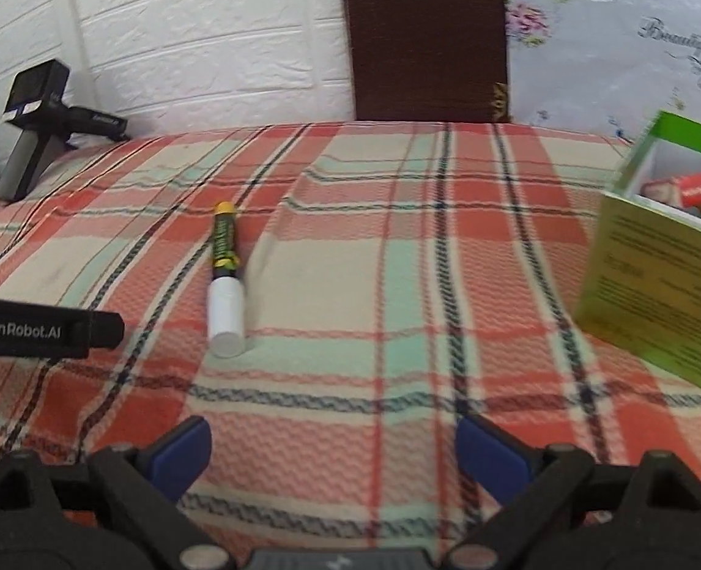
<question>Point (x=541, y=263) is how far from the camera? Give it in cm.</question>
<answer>22.7 centimeters</answer>
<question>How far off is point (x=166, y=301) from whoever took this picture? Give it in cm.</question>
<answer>23.2 centimeters</answer>
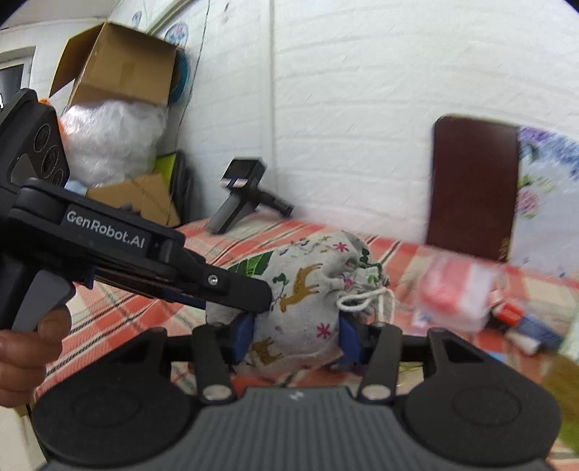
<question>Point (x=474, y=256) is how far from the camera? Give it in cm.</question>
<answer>42.1 centimeters</answer>
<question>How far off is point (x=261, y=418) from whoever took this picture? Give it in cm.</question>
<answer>4.7 centimeters</answer>
